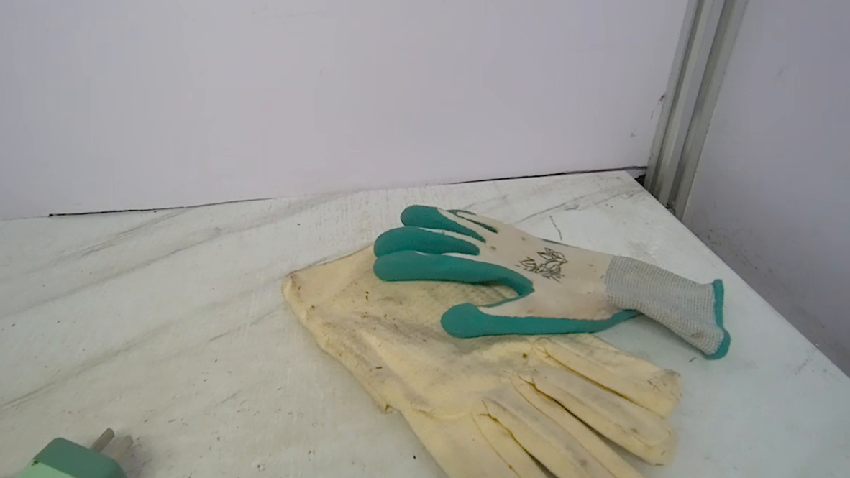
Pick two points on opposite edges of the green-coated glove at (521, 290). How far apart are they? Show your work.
True size ≈ 23.3 cm
Endpoints: (374, 250), (728, 346)
Apparent size = √((728 − 374)² + (346 − 250)²) = 367 px
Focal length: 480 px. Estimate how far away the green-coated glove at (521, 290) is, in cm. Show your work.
Distance = focal length × true size / apparent size = 480 × 23.3 / 367 = 30.5 cm
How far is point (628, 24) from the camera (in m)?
0.432
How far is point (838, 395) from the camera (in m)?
0.270
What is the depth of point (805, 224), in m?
0.352
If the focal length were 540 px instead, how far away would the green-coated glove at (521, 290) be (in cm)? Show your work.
Distance = focal length × true size / apparent size = 540 × 23.3 / 367 = 34.3 cm
